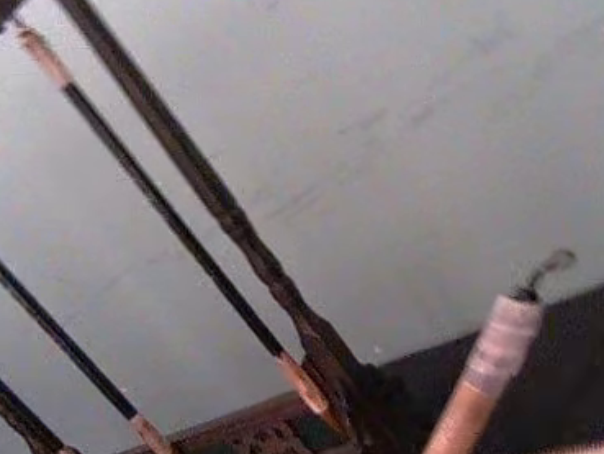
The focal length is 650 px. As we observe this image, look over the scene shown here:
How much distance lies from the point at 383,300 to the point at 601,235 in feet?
0.57

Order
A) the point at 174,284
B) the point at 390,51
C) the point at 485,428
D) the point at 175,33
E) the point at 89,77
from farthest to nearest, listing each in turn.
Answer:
the point at 174,284
the point at 89,77
the point at 175,33
the point at 390,51
the point at 485,428

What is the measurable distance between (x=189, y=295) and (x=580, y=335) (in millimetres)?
334

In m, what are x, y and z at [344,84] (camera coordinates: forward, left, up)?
(0.441, -0.029, 0.094)

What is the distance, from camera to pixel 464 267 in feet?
1.56

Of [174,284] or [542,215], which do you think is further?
[174,284]

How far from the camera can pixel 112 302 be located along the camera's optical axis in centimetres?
62.0

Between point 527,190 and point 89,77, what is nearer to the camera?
point 527,190

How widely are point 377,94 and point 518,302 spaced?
0.26 meters

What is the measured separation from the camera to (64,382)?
70.8 cm

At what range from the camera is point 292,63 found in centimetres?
44.6

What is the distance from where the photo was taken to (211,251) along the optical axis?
550 millimetres

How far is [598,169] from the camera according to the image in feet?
1.34

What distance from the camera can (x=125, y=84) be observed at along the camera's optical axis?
28.6cm

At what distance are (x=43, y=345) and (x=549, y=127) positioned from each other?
0.55 metres

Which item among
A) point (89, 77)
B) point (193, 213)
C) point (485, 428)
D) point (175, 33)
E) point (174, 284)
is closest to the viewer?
point (485, 428)

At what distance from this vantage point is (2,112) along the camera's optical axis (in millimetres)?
550

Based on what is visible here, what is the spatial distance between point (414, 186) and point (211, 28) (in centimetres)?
17.5

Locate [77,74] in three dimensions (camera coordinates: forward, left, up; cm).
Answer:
(50.5, 16.6, 11.2)

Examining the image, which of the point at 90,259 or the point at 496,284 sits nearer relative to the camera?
the point at 496,284

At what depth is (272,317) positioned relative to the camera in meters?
0.56

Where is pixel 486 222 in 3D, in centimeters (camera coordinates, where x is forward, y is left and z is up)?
(45.3, -13.2, 0.3)

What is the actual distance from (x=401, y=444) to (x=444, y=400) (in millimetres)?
123
